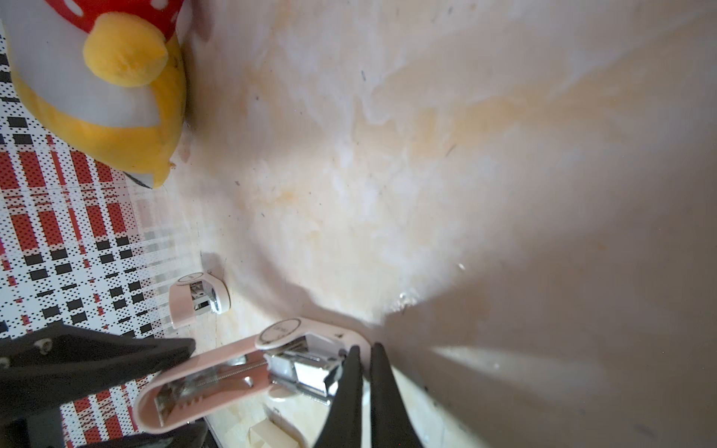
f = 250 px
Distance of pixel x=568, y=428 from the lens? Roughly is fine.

From the lens, pixel x=568, y=428 is about 6 cm away.

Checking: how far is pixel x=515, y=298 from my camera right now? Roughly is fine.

The range from the camera to pixel x=515, y=298 is 6 cm.

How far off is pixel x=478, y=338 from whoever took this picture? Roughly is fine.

Measured from the camera, pixel x=478, y=338 is 7 cm away.

